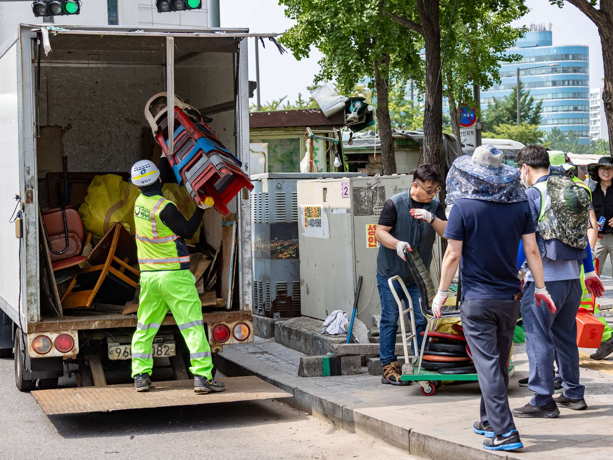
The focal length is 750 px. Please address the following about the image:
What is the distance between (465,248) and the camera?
4.44m

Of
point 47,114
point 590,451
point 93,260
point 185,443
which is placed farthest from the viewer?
point 47,114

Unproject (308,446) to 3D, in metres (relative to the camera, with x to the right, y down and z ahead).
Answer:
(0.02, 1.51, 5.21)

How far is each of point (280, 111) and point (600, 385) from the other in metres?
9.71

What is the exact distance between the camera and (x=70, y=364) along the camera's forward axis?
806 centimetres

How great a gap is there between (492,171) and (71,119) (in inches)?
241

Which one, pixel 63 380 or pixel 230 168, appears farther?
pixel 63 380

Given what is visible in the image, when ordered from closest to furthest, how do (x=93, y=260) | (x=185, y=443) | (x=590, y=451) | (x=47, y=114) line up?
(x=590, y=451) < (x=185, y=443) < (x=93, y=260) < (x=47, y=114)

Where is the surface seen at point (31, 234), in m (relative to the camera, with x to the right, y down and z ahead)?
(-2.17, 0.03, 5.93)

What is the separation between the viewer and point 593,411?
16.5ft

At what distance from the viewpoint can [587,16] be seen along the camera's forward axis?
9.28 meters

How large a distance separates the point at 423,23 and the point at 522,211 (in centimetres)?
778

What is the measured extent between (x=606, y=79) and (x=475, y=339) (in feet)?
19.7

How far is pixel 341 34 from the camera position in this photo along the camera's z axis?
16.5 meters

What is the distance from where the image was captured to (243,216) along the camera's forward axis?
21.1ft

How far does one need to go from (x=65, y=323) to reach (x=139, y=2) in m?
36.6

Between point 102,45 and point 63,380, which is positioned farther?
point 63,380

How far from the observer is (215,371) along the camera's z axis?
6829 mm

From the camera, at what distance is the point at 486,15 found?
26.7m

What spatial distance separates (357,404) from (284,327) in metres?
3.01

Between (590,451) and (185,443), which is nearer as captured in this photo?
(590,451)

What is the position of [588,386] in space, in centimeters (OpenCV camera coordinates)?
(217, 120, 572)

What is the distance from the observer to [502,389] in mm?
4328
